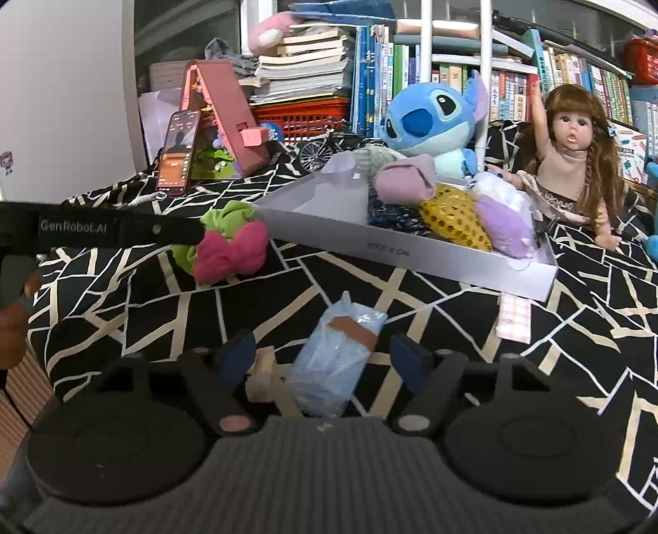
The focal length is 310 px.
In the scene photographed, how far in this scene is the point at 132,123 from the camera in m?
0.515

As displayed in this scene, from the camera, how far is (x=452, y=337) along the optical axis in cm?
18.8

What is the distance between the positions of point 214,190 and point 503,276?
0.443 m

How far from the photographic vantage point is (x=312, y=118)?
55.8cm

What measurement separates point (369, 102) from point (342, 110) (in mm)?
54

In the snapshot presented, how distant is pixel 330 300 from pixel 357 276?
0.039 metres

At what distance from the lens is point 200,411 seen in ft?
0.197

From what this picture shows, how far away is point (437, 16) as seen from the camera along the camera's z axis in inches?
22.87

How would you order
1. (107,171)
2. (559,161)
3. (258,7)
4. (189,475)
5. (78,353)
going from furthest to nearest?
1. (258,7)
2. (107,171)
3. (559,161)
4. (78,353)
5. (189,475)

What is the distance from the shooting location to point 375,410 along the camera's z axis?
14.2 centimetres

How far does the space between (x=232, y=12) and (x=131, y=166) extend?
557 millimetres

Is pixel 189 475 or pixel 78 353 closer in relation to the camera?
pixel 189 475

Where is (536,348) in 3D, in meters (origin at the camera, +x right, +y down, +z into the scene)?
(0.146, 0.059, 0.170)

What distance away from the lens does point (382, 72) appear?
48.2 centimetres

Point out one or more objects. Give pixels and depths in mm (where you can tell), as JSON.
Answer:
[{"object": "grey shallow box", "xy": [411, 251], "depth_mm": 251}, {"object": "small pink-white packet", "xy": [514, 321], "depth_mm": 183}, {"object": "pale blue plastic-wrapped packet", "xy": [341, 353]}]

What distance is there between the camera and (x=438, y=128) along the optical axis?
38.2 centimetres

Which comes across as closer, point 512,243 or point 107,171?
point 512,243

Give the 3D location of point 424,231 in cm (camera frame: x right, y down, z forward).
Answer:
(9.5, -2.9, 28.3)
